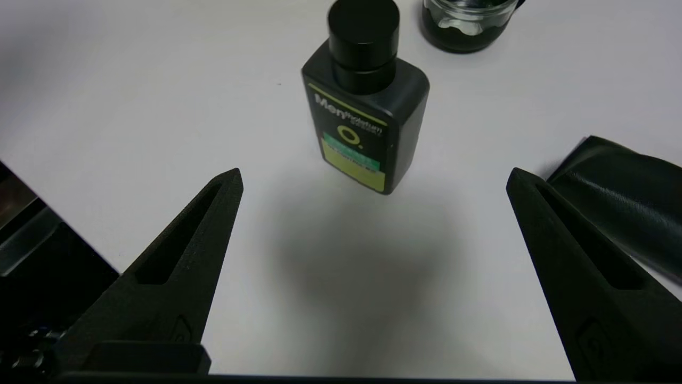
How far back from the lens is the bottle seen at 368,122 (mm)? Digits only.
185
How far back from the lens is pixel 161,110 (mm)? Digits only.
312
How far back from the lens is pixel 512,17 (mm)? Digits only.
341
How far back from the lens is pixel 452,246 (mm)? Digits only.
250
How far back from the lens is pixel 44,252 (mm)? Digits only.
395
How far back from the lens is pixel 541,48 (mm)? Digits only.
323
